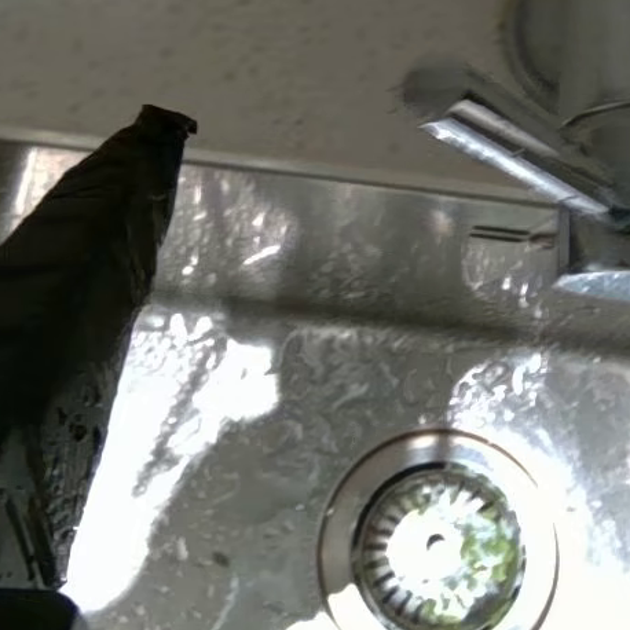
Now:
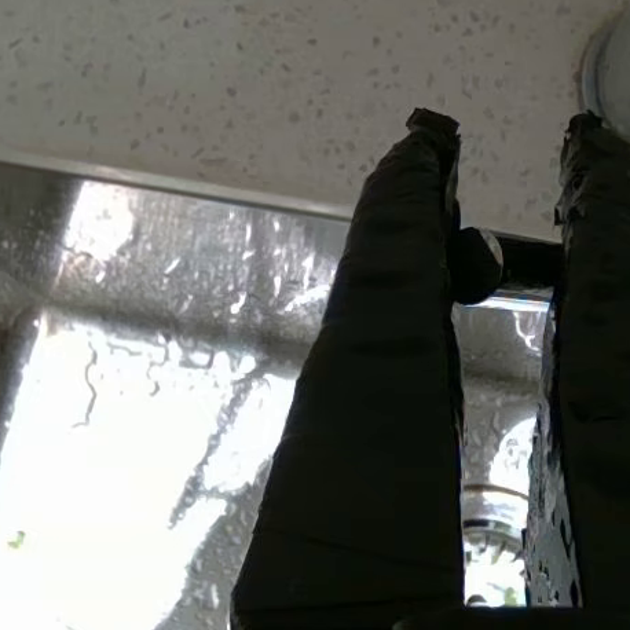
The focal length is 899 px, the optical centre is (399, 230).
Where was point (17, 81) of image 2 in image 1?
out of view
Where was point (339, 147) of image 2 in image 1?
[274, 103]
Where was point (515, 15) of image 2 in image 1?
out of view
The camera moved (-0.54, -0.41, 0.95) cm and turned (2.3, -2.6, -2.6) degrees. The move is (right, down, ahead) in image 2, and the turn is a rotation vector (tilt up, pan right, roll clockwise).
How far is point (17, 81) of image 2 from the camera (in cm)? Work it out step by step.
Same point in image 1: out of view, so can't triangulate
Depth: about 23.5 cm
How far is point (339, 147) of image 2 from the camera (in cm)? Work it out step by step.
Same point in image 1: (274, 103)
Lens distortion: small
Without the rotation = (274, 103) rotated by (-2.3, 2.6, 2.6) degrees = (321, 136)
Shift in x = 321 - 339 = -18 px
Pixels from centre = 321 - 399 = -78 px
Depth = (focal length * move right - pixels from centre * move ahead) / shift = (899 * (-0.54) - (-78) * 0.95) / (-18) = (-485.46 - (-74.1)) / (-18) = -411.36 / (-18) = 22.9 cm
